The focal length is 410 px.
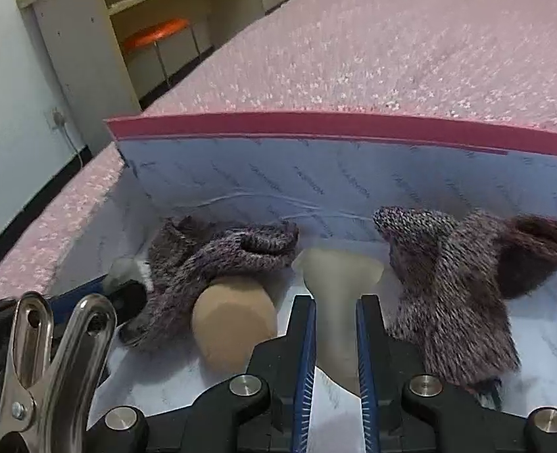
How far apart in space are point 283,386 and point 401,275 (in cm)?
13.3

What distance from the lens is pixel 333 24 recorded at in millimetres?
636

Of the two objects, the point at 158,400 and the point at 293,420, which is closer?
the point at 293,420

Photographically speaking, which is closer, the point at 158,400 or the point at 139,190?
the point at 158,400

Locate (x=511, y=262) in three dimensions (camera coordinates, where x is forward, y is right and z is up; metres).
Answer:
(0.129, 0.084, -0.014)

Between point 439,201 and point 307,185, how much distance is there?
0.238 ft

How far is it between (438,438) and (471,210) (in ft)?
0.501

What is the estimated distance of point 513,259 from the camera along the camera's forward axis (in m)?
0.128

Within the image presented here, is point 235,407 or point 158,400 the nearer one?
point 235,407

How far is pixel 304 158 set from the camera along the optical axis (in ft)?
0.682

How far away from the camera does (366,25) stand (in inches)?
23.79

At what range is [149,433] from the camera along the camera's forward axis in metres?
0.073

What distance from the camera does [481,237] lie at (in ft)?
0.447

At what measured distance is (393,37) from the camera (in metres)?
0.535

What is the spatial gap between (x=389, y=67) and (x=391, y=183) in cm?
30.8

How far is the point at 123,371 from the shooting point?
0.215 metres

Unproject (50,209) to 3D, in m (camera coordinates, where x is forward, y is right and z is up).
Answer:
(0.371, -0.237, 0.014)

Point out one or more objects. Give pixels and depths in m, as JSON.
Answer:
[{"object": "beige stocking", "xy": [339, 289], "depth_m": 0.119}, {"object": "tan roll", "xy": [234, 322], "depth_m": 0.181}]
